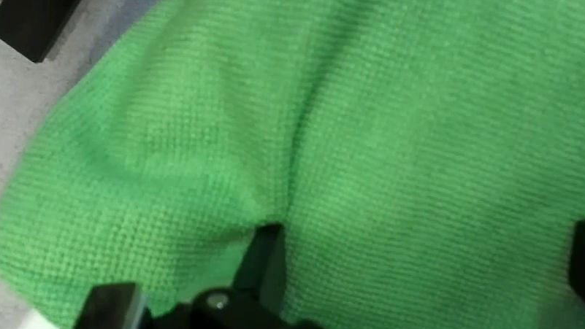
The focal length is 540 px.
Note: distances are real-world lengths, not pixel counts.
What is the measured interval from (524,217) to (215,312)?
0.306 feet

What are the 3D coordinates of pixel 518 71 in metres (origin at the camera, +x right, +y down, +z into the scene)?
(0.061, -0.025, 0.141)

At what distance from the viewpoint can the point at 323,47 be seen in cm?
14.2

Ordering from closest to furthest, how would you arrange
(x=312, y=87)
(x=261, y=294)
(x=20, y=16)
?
(x=261, y=294)
(x=312, y=87)
(x=20, y=16)

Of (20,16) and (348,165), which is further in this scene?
(20,16)

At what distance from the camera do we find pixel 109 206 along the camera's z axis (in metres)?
0.141

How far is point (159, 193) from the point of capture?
0.476 feet

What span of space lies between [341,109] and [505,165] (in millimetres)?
49

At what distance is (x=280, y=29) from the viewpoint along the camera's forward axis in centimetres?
14.2

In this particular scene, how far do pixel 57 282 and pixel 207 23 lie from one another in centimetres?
7.7

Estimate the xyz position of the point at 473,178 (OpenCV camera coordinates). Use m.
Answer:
(0.051, 0.004, 0.147)

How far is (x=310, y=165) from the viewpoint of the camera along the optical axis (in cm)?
15.0

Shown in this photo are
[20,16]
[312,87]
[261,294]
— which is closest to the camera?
[261,294]

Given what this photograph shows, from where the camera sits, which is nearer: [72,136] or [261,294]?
[261,294]

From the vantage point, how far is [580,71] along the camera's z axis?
0.139 meters

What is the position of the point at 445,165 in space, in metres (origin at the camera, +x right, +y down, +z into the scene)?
(0.043, 0.000, 0.147)

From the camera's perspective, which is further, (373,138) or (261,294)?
(373,138)

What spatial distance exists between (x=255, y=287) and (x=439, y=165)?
0.203 feet

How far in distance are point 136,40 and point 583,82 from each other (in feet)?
0.411

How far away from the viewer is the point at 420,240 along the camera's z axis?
0.497 ft

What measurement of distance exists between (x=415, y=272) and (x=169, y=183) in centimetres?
7.4

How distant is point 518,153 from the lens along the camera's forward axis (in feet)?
0.475

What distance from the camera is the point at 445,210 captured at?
0.486ft
